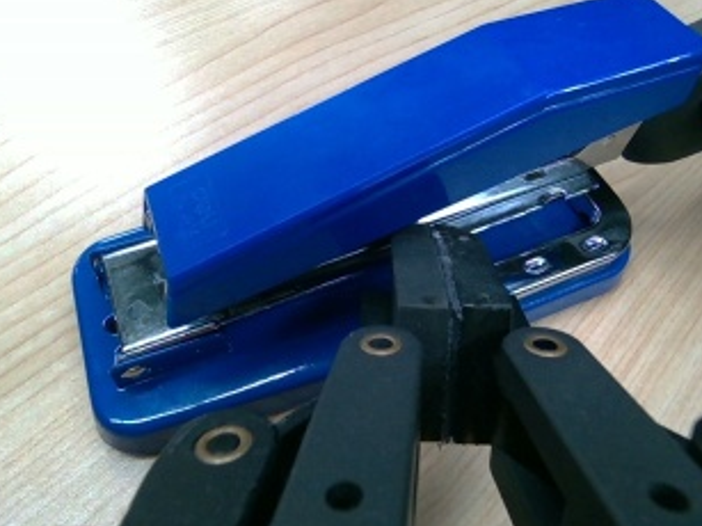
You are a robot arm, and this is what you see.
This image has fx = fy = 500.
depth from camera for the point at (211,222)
0.086 meters
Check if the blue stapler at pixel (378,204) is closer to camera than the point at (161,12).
yes
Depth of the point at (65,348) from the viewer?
0.113 meters
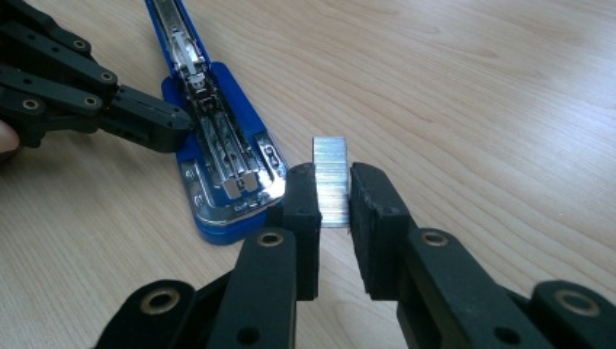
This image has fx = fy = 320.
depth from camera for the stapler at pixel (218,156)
0.168 meters
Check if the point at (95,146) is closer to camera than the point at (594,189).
no
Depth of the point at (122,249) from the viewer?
0.165 meters
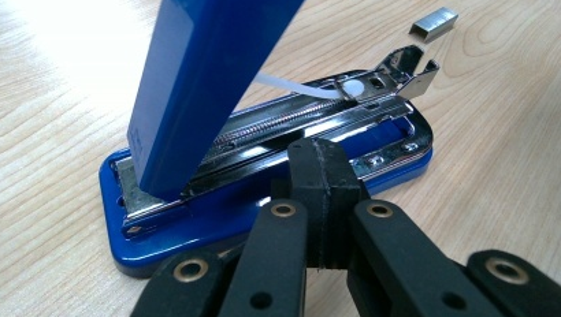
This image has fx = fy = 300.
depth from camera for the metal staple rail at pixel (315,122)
0.110 meters
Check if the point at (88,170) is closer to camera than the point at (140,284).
no
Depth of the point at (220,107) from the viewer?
0.071 meters
